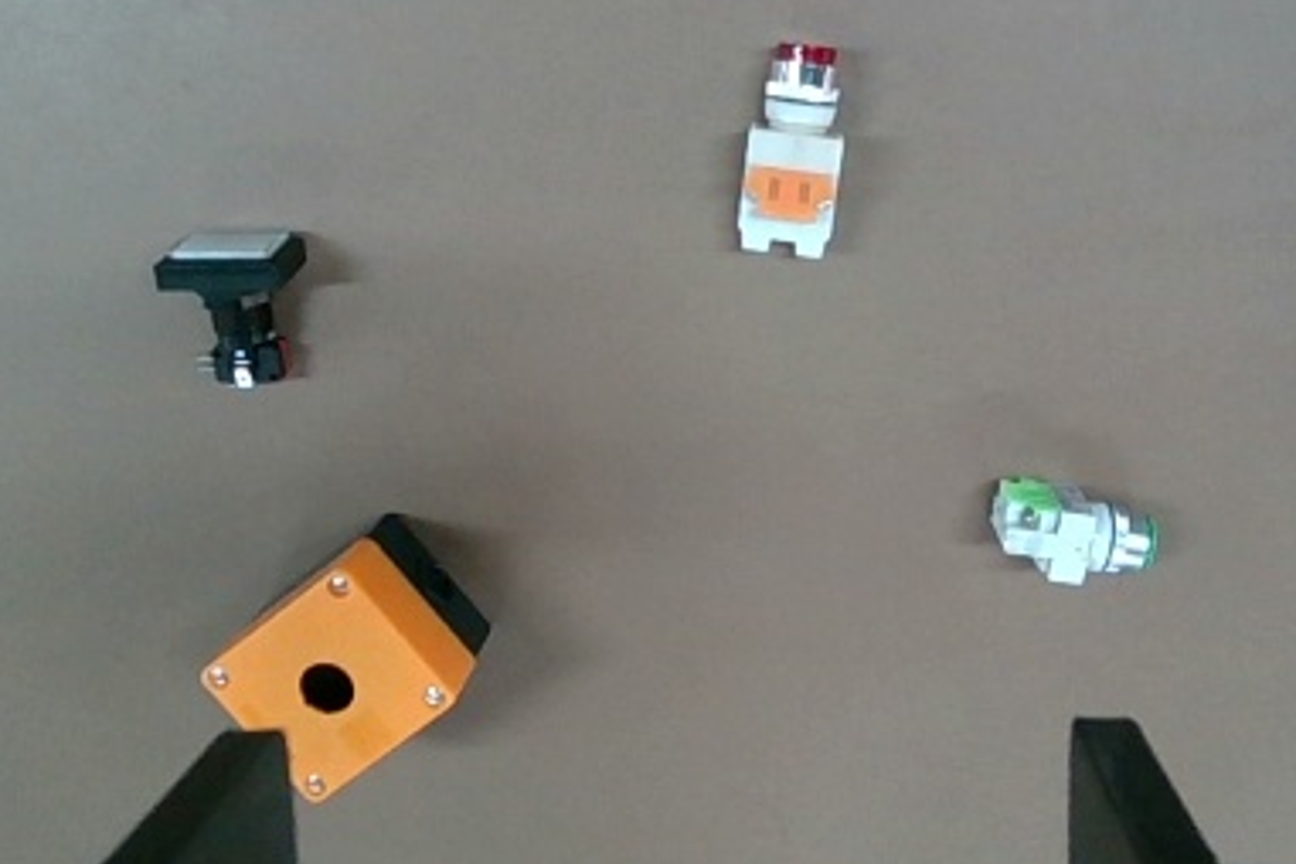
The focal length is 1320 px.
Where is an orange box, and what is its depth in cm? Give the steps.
Pixel: (365, 651)
Edge pixels: (296, 592), (411, 736)
Apparent span = sqrt((411 - 296)^2 + (736 - 592)^2) = 184 px
Physical span ≈ 7.2 cm
Depth = focal length * physical span / apparent span = 1320 * 7.2 / 184 = 51.7 cm
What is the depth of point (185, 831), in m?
0.13
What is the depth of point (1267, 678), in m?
0.57
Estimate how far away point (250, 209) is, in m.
0.55
